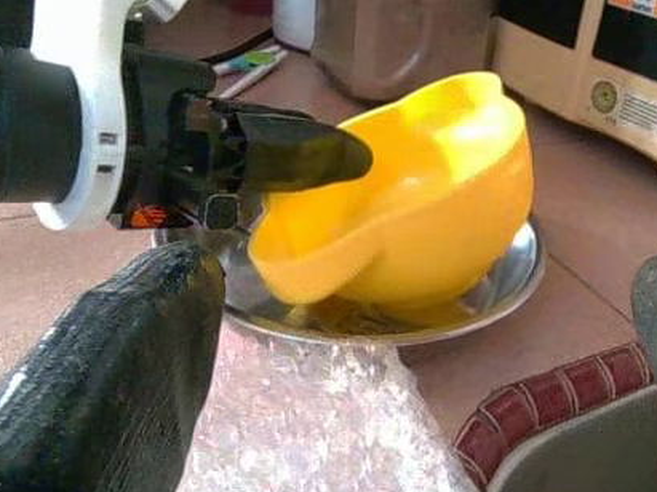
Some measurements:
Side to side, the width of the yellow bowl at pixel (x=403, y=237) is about 10.2 cm.
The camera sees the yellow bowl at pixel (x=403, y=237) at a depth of 20.2 cm.
